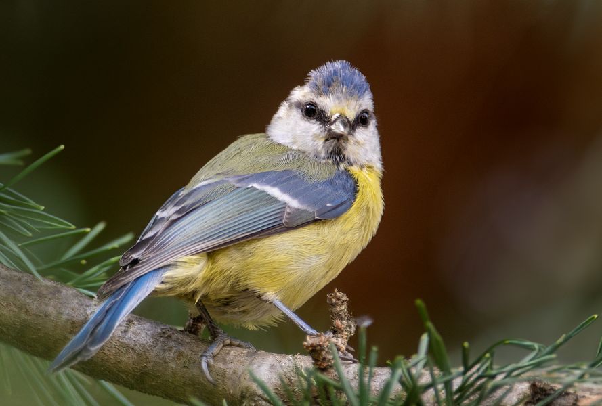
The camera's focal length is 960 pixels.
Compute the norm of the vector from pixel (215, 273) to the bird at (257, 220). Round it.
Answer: 2 cm
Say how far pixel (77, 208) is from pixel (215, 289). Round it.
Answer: 5 cm
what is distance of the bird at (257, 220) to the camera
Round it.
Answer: 23 cm
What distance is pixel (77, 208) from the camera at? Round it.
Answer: 25 cm
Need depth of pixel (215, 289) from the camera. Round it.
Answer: 22 cm
